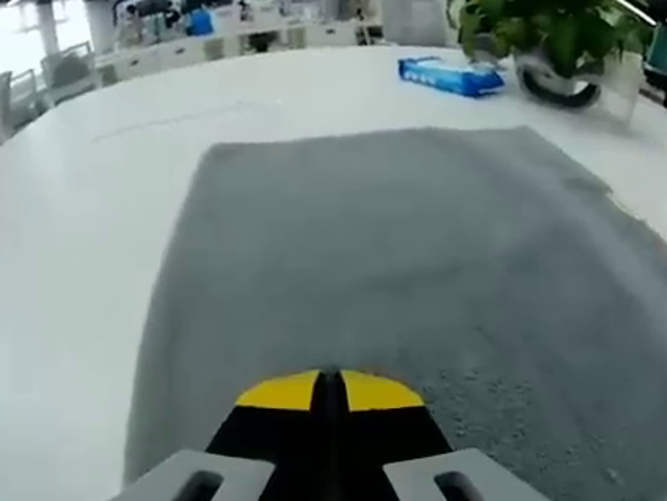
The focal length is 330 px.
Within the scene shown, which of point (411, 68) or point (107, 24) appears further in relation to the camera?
point (107, 24)

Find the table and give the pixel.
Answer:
(11,340)

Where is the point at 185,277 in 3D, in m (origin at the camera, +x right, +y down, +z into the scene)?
(-0.080, 0.015, 0.169)

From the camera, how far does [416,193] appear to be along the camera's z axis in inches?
8.92

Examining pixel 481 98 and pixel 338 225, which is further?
pixel 481 98

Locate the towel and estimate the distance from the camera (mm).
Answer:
(435, 277), 164 mm

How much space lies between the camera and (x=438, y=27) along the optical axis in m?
1.945

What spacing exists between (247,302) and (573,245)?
20.2cm

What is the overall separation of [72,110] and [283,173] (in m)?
0.814

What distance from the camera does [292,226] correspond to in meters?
0.201

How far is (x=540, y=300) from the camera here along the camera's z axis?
0.481 feet

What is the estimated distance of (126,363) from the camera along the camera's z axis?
130 mm

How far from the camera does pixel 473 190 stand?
229 mm

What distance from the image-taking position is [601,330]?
128 mm

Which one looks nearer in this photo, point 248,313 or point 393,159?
point 248,313

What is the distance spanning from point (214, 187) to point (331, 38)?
2.603 metres

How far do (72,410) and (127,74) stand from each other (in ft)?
8.867

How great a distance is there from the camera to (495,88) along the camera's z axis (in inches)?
18.11

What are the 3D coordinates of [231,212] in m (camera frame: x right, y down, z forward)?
(-0.068, -0.025, 0.214)
